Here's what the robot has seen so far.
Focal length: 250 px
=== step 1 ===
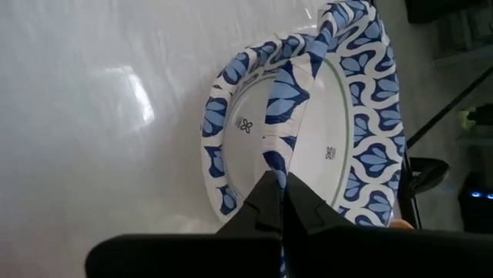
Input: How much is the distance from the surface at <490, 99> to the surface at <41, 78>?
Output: 355.6 cm
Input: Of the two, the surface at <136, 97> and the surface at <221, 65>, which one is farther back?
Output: the surface at <221, 65>
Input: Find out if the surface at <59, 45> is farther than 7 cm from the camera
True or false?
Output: true
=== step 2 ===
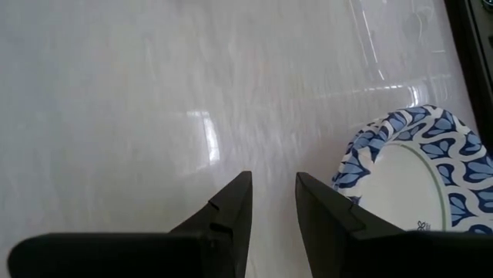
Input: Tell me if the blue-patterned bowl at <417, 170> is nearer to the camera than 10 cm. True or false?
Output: false
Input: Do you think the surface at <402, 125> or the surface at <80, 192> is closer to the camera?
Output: the surface at <80, 192>
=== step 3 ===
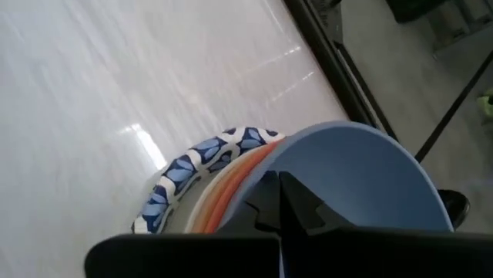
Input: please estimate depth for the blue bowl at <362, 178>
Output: 16.5 cm
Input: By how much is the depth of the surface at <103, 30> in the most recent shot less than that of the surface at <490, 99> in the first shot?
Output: 230.6 cm
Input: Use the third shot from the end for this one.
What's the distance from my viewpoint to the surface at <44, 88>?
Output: 15.3 cm
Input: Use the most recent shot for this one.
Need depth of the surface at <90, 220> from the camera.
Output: 17.8 cm
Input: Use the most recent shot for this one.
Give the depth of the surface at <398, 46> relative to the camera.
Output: 195.1 cm
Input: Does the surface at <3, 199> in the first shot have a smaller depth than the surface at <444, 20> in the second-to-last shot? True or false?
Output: true
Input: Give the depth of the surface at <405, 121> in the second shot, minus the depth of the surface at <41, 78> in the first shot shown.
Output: 3.5 cm
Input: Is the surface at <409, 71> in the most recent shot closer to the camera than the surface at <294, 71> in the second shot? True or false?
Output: false
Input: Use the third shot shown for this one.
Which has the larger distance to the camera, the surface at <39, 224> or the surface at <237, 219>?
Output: the surface at <39, 224>
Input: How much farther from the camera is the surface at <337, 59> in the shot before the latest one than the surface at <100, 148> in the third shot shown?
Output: 6.5 cm
